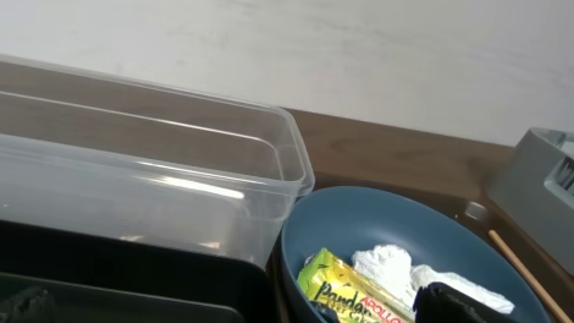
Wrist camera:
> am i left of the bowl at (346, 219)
Yes
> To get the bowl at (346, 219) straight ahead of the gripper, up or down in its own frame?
Down
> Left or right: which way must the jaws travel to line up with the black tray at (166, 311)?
Left
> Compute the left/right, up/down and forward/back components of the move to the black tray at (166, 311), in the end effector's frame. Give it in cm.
Left: 4.6 centimetres, down: 13.9 centimetres, forward: 13.1 centimetres
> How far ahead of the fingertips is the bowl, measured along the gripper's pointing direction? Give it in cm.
Approx. 24.1 centimetres
